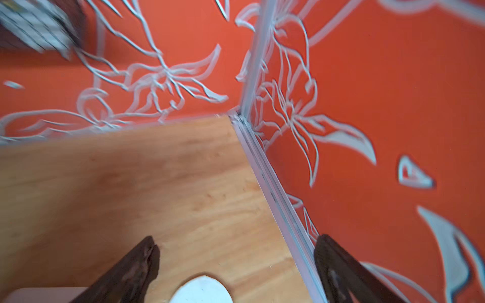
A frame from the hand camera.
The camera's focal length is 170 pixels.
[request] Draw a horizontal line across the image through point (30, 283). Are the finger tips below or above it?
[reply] above
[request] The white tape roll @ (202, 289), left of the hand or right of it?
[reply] left
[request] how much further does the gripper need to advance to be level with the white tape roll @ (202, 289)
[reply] 10.7 cm
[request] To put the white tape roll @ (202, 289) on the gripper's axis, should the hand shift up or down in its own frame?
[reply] down
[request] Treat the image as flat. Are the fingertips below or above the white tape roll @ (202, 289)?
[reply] above
